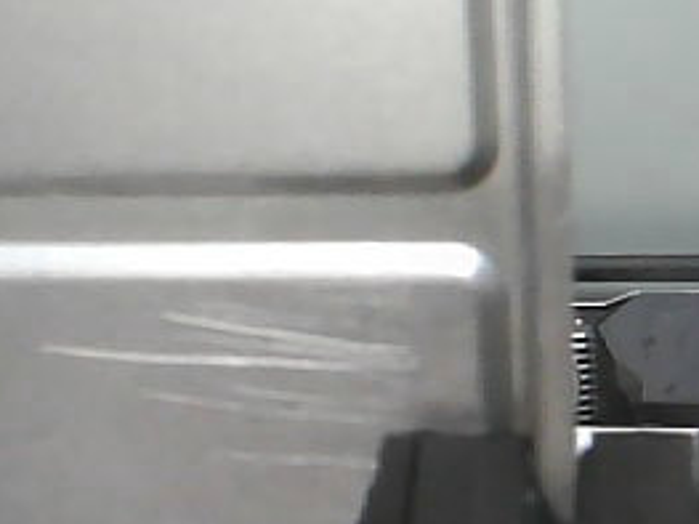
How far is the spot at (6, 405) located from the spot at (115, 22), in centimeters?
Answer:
About 4.2 cm apart.
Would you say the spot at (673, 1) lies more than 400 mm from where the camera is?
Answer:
yes
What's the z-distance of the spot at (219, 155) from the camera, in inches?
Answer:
It's roughly 5.0 in from the lens.
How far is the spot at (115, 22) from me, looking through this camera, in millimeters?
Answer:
Roughly 125 mm.
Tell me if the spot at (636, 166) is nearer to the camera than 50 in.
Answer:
yes
